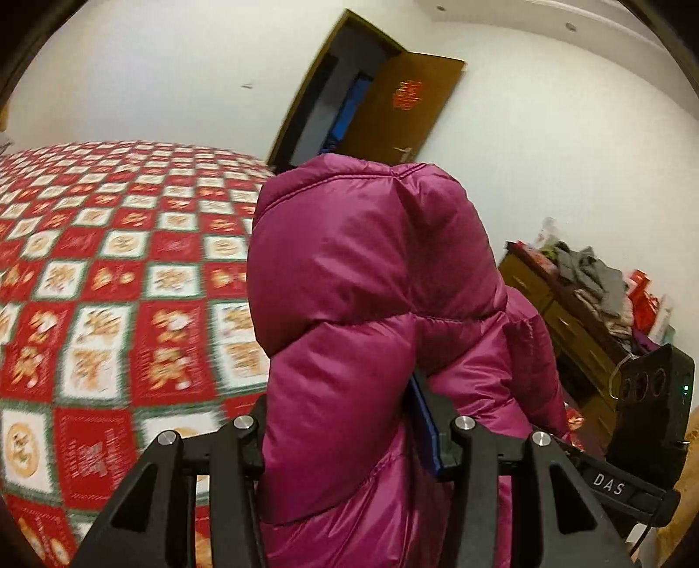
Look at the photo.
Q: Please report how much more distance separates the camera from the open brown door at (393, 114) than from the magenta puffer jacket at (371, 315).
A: 212.9 cm
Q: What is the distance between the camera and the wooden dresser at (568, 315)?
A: 103.7 cm
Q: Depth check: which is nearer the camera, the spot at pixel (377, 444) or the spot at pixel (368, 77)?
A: the spot at pixel (377, 444)
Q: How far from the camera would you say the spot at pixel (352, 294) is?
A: 9.0 cm
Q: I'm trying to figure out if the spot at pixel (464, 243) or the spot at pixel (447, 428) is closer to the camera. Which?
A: the spot at pixel (447, 428)
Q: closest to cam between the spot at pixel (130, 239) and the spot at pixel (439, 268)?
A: the spot at pixel (439, 268)
